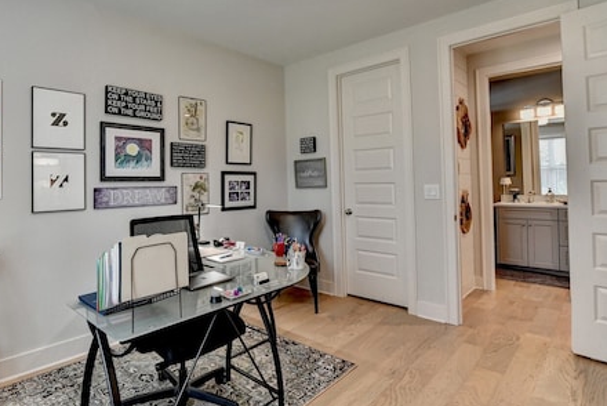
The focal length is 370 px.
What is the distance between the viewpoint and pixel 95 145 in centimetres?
239

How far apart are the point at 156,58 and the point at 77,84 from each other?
692mm

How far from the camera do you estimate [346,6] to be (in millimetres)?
2713

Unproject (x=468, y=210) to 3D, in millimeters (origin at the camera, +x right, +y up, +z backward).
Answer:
(1583, -57, -3936)

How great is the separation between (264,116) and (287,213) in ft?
3.43

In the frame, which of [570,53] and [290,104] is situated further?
[290,104]

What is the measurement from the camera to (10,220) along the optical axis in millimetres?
1992

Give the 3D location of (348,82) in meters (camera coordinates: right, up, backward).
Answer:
(0.42, 1.21, -3.70)

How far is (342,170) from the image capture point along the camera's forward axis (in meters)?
3.78

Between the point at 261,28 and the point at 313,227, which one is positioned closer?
the point at 261,28

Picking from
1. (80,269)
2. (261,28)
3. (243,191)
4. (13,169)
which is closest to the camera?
(13,169)

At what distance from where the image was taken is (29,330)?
2129 millimetres

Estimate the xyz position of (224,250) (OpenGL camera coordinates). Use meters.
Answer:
(-0.52, -0.30, -2.33)

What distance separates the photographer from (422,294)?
338cm

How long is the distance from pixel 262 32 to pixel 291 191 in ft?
5.64

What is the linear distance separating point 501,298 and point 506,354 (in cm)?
132

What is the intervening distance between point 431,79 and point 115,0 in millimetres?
2523

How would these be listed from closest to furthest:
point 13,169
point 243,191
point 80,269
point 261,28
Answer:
point 13,169, point 80,269, point 261,28, point 243,191

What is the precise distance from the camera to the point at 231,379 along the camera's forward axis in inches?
86.8

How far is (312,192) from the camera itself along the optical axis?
396 centimetres

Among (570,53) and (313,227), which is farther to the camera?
(313,227)

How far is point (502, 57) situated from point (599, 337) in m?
2.54

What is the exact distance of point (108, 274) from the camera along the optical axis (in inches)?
53.2
